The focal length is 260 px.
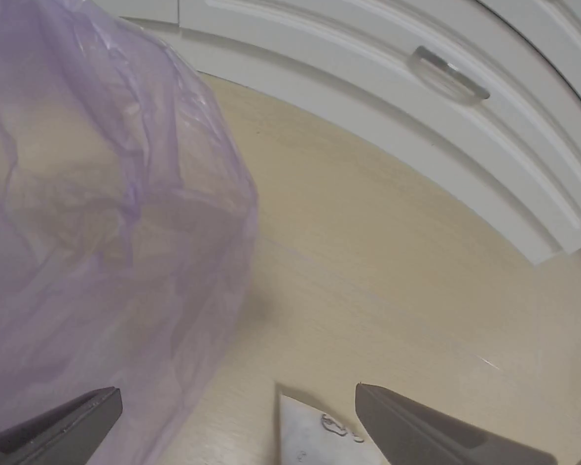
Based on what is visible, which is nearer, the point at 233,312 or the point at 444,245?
the point at 233,312

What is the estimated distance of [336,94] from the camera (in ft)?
1.24

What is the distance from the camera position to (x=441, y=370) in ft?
0.87

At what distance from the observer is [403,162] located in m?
0.43

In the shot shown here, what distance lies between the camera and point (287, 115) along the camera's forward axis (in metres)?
0.40

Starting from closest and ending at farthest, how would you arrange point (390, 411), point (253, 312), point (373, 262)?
point (390, 411), point (253, 312), point (373, 262)

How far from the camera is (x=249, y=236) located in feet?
0.89

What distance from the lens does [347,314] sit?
0.864ft

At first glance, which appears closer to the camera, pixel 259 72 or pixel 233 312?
pixel 233 312

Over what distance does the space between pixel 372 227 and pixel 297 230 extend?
0.10m

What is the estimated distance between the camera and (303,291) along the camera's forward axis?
0.26 m

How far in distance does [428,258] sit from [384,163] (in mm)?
160

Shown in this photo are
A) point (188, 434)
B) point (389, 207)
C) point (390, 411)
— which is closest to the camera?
point (390, 411)

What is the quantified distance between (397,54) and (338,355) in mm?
365

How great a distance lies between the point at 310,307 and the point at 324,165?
20.4 centimetres

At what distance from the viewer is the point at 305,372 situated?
220mm

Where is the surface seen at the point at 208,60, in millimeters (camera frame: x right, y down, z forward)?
(-125, -302, 387)

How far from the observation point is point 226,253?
0.24 m

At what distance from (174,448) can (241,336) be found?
118 mm

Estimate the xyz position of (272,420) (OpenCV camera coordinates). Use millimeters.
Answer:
(-9, 163, 190)

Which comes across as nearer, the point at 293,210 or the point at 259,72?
the point at 293,210

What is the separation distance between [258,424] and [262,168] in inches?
11.28

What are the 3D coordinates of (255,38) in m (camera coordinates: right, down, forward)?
(-0.038, -0.291, 0.336)
